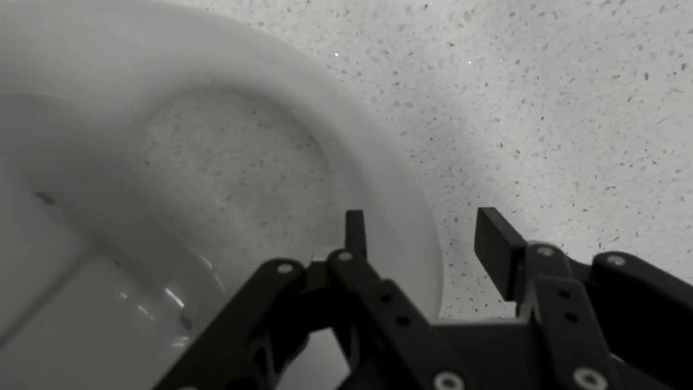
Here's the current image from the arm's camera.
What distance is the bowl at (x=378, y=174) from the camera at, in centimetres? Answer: 21.9 centimetres
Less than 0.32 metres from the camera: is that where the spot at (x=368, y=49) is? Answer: Yes
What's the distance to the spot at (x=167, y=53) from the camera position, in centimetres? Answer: 19.0 centimetres
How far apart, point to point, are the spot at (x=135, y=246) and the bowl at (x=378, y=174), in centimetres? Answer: 16.1 centimetres
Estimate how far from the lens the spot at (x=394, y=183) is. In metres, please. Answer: 0.221 metres
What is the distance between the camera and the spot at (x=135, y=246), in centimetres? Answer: 25.0 centimetres
